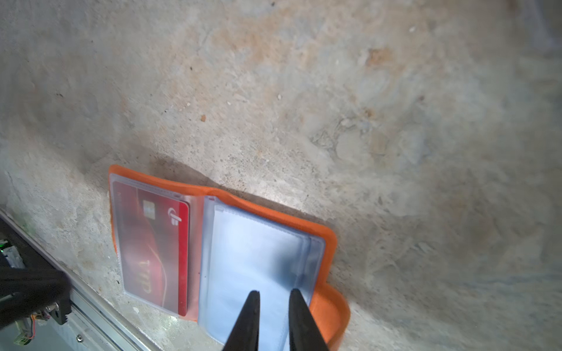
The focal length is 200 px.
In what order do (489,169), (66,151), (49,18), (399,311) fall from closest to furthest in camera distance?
(489,169)
(399,311)
(49,18)
(66,151)

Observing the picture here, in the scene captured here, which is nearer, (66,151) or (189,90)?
(189,90)

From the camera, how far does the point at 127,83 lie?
12.9 centimetres

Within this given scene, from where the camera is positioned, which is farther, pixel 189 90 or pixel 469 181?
pixel 189 90

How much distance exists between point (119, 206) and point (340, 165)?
0.447 ft

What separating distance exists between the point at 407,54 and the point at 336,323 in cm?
11.7

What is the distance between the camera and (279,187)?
0.104 meters

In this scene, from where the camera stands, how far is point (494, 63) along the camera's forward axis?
0.212ft

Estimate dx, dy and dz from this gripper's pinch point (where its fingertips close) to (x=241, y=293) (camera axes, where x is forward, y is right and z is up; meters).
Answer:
(0.025, -0.017, -0.009)

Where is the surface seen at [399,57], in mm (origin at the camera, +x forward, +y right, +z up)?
(73, 48, 46)

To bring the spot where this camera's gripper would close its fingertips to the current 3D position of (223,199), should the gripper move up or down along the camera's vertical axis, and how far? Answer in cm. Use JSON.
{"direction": "up", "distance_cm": 4.4}

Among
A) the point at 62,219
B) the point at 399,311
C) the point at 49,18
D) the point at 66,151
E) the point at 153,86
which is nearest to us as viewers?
the point at 399,311

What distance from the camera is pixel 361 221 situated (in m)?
0.092

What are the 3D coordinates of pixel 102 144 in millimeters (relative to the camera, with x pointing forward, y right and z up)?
(154, -132, 34)

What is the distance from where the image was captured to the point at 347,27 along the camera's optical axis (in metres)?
0.077

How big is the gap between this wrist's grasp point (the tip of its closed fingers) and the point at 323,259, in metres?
0.033

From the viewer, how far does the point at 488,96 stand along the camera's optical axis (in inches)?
2.63

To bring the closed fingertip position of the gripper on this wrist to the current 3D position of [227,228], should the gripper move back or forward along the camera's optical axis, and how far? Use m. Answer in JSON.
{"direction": "forward", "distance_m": 0.018}

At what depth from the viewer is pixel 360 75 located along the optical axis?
0.260ft

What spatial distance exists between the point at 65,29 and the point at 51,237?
0.219 metres

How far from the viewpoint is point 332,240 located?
0.098m

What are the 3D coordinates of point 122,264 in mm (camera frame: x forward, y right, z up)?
(144, -109, -51)

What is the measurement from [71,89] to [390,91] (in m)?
0.219

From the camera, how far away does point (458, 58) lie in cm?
6.8

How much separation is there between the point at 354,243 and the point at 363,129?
0.165ft

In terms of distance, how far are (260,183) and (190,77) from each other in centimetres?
6.8
